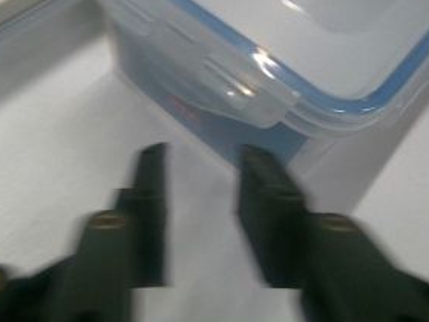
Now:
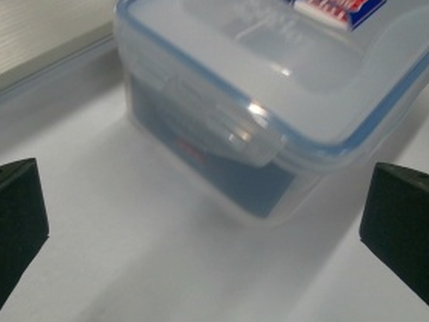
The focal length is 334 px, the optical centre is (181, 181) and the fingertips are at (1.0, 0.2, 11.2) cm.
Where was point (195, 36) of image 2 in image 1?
out of view
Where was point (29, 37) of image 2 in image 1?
out of view
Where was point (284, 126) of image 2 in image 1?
[295, 78]
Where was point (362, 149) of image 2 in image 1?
[392, 105]
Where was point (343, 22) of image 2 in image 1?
out of view
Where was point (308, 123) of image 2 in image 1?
[326, 74]
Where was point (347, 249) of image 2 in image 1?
[362, 216]
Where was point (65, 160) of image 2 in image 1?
[45, 123]
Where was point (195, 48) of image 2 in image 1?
out of view
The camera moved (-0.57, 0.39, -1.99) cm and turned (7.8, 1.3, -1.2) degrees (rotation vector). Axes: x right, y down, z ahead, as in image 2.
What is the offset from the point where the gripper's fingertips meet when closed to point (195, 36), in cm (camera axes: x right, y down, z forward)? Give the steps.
Same point in image 1: out of view, so can't triangulate
Depth by eye ≈ 14.2 cm
Right of the camera = (x − centre x) × depth / focal length = (195 − 181) × 14.2 / 334 = 0.6 cm
Down from the camera = (y − centre y) × depth / focal length = (36 − 181) × 14.2 / 334 = -6.2 cm
From the fingertips = (right, down, depth) − fingertips = (0.6, -6.2, 14.2) − (1.0, 0.2, 11.2) = (-0.4, -6.4, 3.0) cm
If I closed now, would that point be between the fingertips? no
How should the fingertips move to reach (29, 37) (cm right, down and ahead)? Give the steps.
Same point in image 1: out of view, so can't triangulate
Depth by eye ≈ 20.7 cm
Right of the camera = (x − centre x) × depth / focal length = (29 − 181) × 20.7 / 334 = -9.4 cm
Down from the camera = (y − centre y) × depth / focal length = (37 − 181) × 20.7 / 334 = -8.9 cm
From the fingertips = (right, down, depth) − fingertips = (-9.4, -8.9, 20.7) − (1.0, 0.2, 11.2) = (-10.4, -9.1, 9.5) cm
If I closed now, would that point be between the fingertips? no
